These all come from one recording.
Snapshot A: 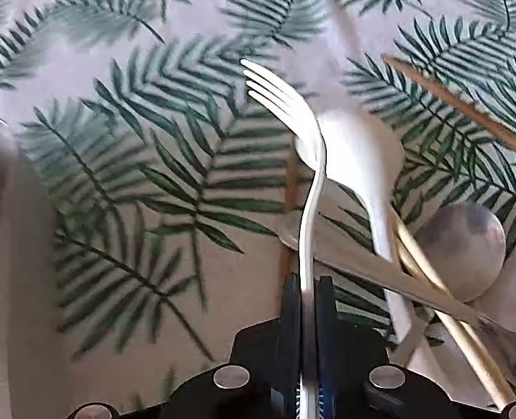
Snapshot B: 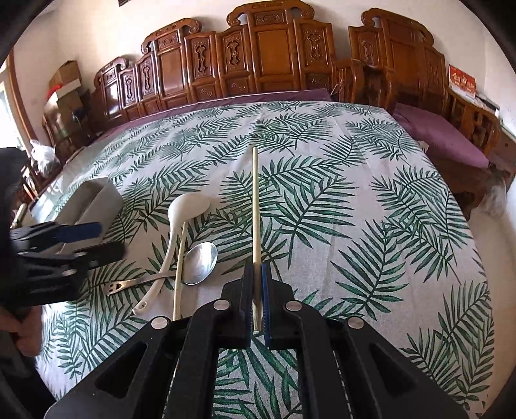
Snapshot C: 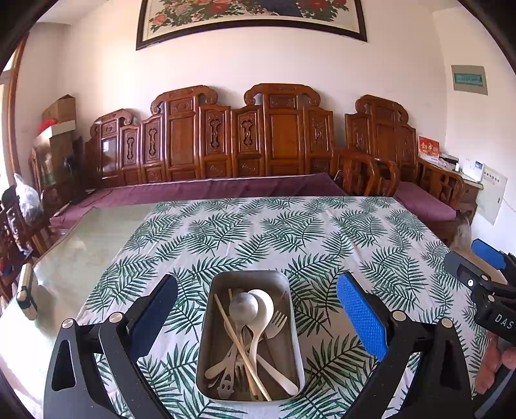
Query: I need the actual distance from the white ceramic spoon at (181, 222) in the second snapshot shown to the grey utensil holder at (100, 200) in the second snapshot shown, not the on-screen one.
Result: The distance is about 15.4cm.
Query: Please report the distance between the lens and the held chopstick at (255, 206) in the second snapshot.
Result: Somewhere near 16.3cm.
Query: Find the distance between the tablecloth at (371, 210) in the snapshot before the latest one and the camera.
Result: Somewhere near 20.9cm.
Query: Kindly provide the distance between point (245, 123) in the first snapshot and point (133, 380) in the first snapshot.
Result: Somewhere around 14.8cm.
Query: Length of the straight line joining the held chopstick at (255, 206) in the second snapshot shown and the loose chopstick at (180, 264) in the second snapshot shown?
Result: Best guess: 10.0cm.
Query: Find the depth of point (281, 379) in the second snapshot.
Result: The depth is 11.4cm.
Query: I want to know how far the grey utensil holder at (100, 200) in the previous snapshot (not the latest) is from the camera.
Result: Looks like 23.3cm.
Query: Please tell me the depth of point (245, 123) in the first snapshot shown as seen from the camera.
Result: About 24.7cm from the camera.
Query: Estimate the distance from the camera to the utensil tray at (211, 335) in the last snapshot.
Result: 25.1cm from the camera.
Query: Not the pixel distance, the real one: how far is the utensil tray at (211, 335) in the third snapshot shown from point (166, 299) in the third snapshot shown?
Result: ~20.1cm
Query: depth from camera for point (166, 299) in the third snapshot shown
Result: That's 9.6cm.
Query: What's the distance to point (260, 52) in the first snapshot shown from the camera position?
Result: Depth: 28.0cm.
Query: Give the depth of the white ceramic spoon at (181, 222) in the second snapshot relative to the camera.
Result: The camera is 21.9cm from the white ceramic spoon at (181, 222) in the second snapshot.
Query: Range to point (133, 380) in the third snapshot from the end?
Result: 17.5cm from the camera.
